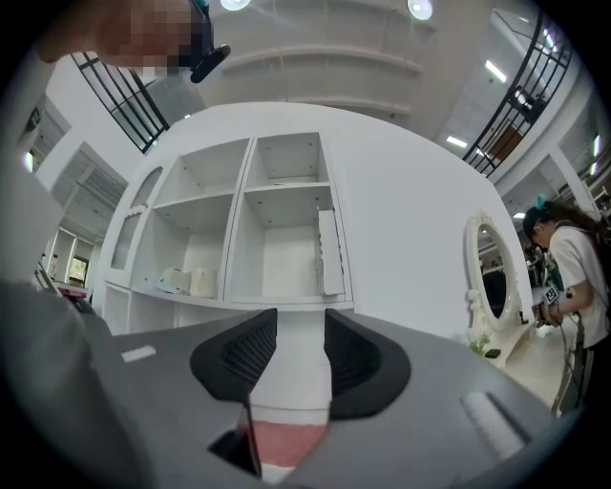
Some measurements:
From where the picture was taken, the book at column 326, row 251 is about 253 millimetres away.
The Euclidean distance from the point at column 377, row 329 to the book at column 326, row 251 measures 185 millimetres.
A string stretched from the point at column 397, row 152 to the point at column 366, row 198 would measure 539 millimetres.
